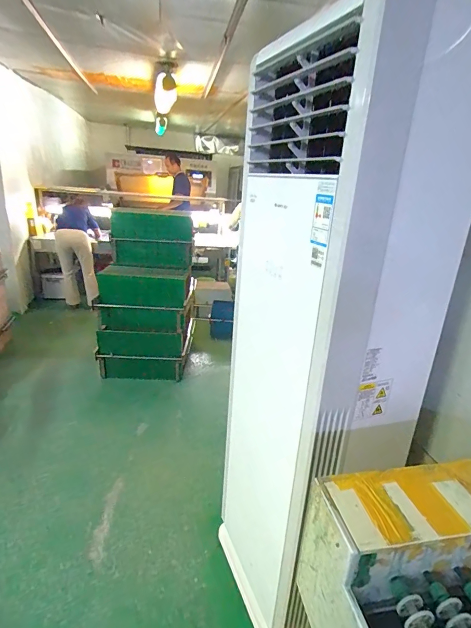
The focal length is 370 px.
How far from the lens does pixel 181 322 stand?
9.701 feet

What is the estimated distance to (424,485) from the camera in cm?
62.8

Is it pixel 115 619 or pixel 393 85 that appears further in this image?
pixel 115 619

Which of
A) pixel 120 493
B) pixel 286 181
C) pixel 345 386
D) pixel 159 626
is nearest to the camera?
pixel 345 386

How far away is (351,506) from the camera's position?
582 millimetres

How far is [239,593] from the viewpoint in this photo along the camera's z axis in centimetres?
149.7

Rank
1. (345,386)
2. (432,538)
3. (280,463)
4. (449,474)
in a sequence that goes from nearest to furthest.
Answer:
(432,538)
(449,474)
(345,386)
(280,463)

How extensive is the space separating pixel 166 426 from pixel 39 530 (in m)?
0.948

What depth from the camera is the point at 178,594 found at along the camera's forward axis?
4.925 ft

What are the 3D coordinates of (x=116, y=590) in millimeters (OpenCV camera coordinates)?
(-482, 1133, 1520)

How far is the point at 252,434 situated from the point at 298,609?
67.0cm

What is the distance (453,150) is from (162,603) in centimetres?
182.3

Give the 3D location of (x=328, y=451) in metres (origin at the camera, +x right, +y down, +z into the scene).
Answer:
(0.250, 0.367, 0.970)

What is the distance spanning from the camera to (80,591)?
150.7 centimetres

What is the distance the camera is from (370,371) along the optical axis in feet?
3.006

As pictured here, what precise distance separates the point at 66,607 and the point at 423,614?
1.498 metres

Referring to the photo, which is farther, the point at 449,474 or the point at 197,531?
the point at 197,531

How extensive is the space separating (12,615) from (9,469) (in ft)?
2.908

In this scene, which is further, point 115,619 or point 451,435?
point 115,619

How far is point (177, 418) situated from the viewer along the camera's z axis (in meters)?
2.639

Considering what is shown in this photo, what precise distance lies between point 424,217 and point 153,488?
1.889 m

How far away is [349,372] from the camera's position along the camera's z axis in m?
0.882

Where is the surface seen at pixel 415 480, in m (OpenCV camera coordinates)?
(0.318, 0.295, 0.638)
